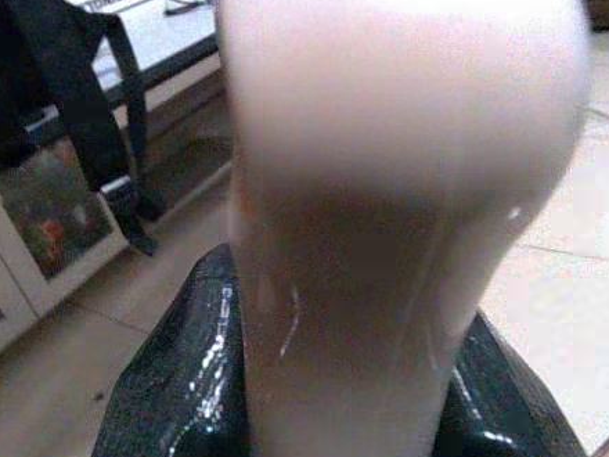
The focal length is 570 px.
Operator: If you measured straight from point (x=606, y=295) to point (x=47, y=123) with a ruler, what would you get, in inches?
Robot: Looks like 37.1 in.
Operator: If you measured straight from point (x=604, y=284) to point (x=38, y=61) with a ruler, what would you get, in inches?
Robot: Looks like 38.8 in.
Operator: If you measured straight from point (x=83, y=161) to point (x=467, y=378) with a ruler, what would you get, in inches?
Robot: Looks like 18.4 in.
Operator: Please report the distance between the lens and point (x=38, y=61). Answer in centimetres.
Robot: Close to 43.4 cm.
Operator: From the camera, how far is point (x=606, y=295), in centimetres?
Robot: Somewhere near 101.5 cm.
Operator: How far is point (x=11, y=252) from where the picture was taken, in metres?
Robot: Roughly 1.168 m from the viewpoint.
